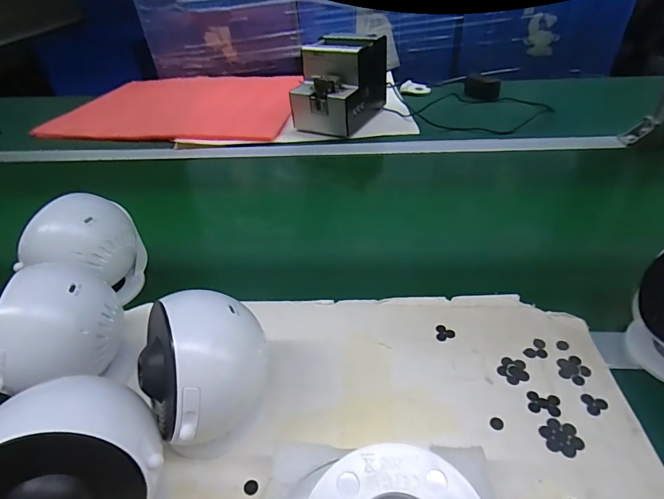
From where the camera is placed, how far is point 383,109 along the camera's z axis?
875mm

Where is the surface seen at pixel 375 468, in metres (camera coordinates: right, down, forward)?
(0.020, 0.099, 0.183)

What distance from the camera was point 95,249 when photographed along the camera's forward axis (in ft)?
1.338

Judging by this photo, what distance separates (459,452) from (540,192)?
0.999m

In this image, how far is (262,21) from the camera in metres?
1.033

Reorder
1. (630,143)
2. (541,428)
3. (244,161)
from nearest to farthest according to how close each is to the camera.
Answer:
(541,428) → (630,143) → (244,161)

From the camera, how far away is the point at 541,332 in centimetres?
39.4

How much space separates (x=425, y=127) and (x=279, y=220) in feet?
2.152

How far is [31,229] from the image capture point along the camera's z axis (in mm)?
397

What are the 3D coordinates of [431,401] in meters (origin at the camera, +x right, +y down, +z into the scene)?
(0.085, 0.130, 0.348)

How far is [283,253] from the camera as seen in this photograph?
137.0 centimetres

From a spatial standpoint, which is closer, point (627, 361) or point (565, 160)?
point (627, 361)

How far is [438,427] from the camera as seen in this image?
0.330m

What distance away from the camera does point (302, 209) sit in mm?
1326

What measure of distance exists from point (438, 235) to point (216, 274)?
0.768 metres

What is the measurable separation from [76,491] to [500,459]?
28.6cm

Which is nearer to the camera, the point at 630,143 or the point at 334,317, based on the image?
the point at 334,317

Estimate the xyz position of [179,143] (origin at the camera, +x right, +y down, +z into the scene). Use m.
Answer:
(-0.301, -0.208, 0.800)

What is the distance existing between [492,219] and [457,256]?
161 millimetres

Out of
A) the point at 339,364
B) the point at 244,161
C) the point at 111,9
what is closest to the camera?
the point at 339,364

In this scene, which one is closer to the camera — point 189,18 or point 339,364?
point 339,364

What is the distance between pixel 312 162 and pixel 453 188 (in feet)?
1.447

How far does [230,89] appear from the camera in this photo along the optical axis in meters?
1.059
